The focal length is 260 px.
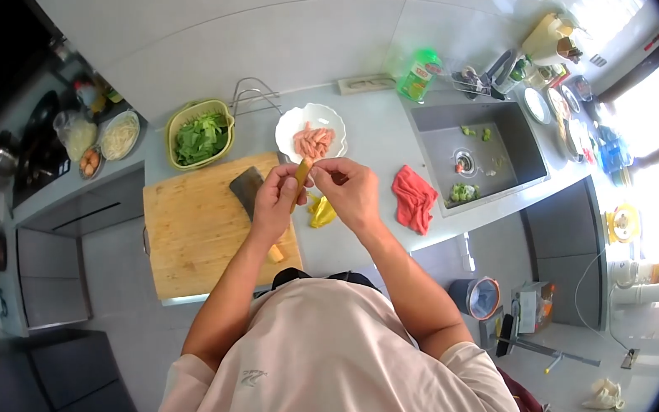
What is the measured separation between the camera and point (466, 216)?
0.740 metres

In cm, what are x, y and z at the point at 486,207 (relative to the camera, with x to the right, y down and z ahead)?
(53.1, 0.5, 74.7)

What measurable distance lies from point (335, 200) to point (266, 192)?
0.114 m

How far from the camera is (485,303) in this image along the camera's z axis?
1260mm

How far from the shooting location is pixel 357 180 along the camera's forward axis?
0.360 meters

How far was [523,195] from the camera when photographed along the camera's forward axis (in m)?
0.796

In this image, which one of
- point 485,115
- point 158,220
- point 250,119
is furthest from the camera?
point 485,115

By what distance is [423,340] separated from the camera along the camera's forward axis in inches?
14.94

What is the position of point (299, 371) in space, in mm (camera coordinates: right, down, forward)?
(-32, 192, 251)

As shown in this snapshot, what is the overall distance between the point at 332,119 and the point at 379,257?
1.590ft

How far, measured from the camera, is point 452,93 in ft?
2.751

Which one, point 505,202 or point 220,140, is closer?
point 220,140

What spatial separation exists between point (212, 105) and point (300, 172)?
1.574 feet

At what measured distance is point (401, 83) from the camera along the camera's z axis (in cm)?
77.5

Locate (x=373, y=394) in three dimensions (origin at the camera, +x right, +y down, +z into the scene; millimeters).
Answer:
(47, 187, 202)

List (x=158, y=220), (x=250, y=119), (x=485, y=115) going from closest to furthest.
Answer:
1. (x=158, y=220)
2. (x=250, y=119)
3. (x=485, y=115)

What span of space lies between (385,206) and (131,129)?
88.5cm

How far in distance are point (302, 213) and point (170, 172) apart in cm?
48.1

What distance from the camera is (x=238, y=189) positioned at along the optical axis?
0.666 metres

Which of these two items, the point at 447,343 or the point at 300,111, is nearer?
the point at 447,343

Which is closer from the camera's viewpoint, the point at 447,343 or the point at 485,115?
the point at 447,343

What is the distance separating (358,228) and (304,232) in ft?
1.095

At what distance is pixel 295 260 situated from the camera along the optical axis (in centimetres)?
64.7
